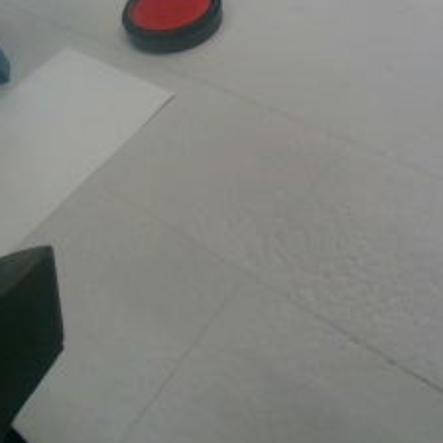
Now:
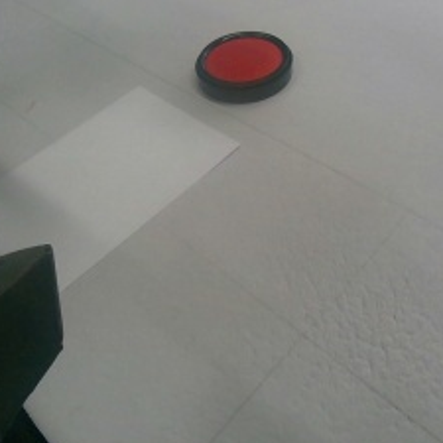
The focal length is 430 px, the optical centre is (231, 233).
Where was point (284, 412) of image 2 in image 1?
[232, 350]
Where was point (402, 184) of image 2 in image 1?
[339, 114]
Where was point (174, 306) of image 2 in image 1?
[116, 262]
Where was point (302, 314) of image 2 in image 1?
[245, 253]
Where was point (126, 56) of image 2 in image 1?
[51, 16]
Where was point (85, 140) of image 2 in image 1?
[13, 108]
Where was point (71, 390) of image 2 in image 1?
hidden
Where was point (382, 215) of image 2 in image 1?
[321, 147]
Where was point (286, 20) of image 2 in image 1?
out of view
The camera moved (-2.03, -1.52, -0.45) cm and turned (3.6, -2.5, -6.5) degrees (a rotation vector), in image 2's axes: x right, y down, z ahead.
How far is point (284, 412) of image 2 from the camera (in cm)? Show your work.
Match in image 1: (232, 350)
Lens distortion: small
Without the rotation = (232, 350) rotated by (-3.6, 2.5, 6.5) degrees = (236, 380)
Disparity in x = 236 - 284 = -48 px
Pixels from centre = 236 - 231 = 5 px
Depth = (focal length * move right - pixels from centre * move ahead) / disparity = (430 * (-2.03) - 5 * (-0.45)) / (-48) = (-872.9 - (-2.25)) / (-48) = -870.65 / (-48) = 18.1 cm
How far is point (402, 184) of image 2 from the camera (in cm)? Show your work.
Match in image 1: (339, 114)
Lens distortion: small
Without the rotation = (339, 114) rotated by (-3.6, 2.5, 6.5) degrees = (369, 155)
Disparity in x = 369 - 402 = -33 px
Pixels from centre = 369 - 231 = 138 px
Depth = (focal length * move right - pixels from centre * move ahead) / disparity = (430 * (-2.03) - 138 * (-0.45)) / (-33) = (-872.9 - (-62.1)) / (-33) = -810.8 / (-33) = 24.6 cm
